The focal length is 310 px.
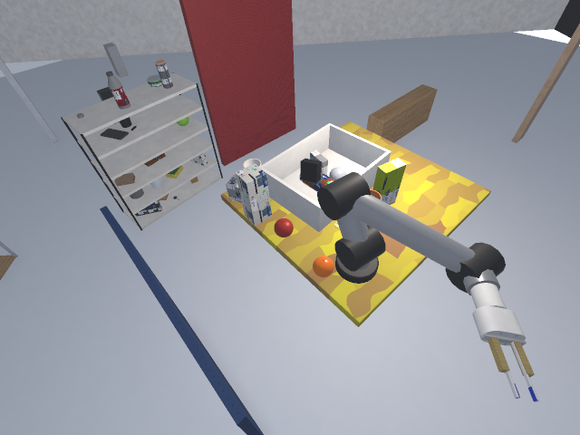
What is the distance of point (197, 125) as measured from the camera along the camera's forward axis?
193.1cm

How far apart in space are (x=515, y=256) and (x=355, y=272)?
1.300 metres

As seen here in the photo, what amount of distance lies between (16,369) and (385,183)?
1.796m

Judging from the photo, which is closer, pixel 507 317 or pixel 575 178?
pixel 507 317

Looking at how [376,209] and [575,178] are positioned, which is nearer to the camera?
[376,209]

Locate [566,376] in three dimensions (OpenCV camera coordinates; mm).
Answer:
(1157, 665, 1278)

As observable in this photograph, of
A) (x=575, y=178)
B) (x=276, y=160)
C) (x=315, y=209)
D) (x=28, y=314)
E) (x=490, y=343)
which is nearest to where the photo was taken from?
(x=490, y=343)

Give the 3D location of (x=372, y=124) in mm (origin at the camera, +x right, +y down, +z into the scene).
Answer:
(597, -676, 2227)

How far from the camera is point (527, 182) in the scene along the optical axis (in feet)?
6.765

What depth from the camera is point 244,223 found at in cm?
192.6

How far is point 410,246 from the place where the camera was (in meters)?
0.817

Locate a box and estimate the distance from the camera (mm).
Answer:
(389, 179), 1009 mm

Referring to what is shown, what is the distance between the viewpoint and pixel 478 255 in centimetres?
79.9

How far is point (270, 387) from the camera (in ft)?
4.261

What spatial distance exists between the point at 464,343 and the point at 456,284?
74.6 centimetres

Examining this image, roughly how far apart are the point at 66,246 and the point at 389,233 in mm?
1935

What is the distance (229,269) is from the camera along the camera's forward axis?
170.1 centimetres

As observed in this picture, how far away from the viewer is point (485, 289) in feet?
2.449
